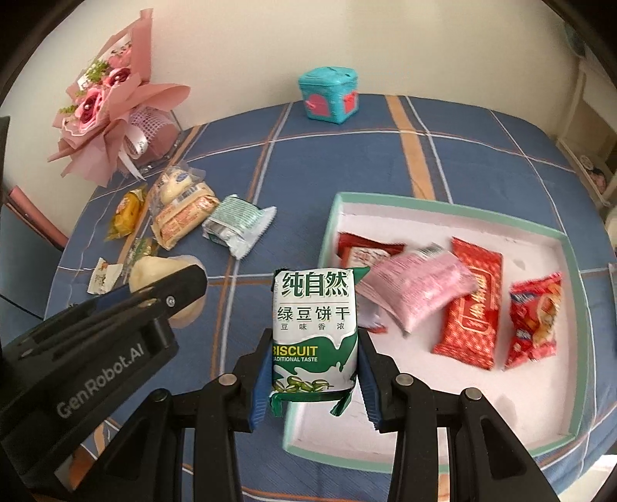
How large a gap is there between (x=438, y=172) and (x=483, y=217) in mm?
93

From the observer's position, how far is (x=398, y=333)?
0.608 feet

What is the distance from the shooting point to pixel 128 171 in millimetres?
329

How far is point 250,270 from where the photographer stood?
0.240 meters

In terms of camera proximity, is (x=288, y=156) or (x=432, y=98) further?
(x=432, y=98)

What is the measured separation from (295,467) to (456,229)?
0.276 meters

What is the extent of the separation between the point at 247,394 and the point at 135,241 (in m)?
0.327

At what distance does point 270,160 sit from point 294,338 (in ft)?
0.931

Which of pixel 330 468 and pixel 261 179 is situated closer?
pixel 330 468

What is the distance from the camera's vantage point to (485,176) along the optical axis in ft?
0.787

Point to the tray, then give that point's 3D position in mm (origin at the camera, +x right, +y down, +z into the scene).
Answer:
(444, 209), at (131, -62, 204)

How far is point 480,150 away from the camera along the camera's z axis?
0.857 ft

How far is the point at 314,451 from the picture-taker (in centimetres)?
14.9

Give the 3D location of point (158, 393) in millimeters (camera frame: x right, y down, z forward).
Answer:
(-55, 43, 63)

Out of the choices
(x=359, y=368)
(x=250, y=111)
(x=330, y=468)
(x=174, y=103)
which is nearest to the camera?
(x=359, y=368)

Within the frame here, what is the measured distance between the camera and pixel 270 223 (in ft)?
0.857

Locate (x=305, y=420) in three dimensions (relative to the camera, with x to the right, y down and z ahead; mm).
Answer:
(-6, 122, 168)

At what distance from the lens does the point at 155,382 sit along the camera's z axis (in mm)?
201
